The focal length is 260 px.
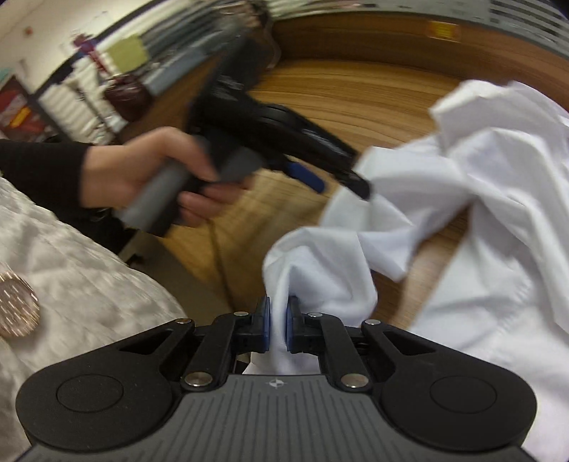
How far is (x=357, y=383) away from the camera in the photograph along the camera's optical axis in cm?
5.3

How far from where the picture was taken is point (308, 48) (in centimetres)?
59.1

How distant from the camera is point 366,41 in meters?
0.481

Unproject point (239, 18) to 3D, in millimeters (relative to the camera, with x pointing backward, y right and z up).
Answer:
(-485, -101, 508)

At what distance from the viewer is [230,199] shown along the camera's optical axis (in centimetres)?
22.5

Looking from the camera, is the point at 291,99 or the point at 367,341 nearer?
the point at 367,341

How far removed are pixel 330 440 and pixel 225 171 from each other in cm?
20.4

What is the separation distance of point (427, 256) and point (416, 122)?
237 mm

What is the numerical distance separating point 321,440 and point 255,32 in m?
0.738

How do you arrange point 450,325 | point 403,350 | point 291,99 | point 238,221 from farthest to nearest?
point 291,99
point 238,221
point 450,325
point 403,350

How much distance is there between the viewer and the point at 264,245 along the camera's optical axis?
0.329 metres

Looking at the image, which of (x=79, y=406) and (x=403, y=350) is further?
(x=403, y=350)

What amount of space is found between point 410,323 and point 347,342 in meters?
0.164

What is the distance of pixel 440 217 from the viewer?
9.06 inches

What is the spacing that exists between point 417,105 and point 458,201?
25.0 centimetres

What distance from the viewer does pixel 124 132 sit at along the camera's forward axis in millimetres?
413

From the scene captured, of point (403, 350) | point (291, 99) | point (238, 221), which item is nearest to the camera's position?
point (403, 350)

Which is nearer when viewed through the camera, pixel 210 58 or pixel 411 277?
pixel 411 277

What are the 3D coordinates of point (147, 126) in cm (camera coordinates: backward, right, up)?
(-43.9, -25.8, 20.4)

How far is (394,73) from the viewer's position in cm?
45.2

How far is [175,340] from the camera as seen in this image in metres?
0.071

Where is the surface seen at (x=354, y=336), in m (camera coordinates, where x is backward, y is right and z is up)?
(-0.081, 0.023, -0.034)

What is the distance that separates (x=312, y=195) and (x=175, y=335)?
295 millimetres
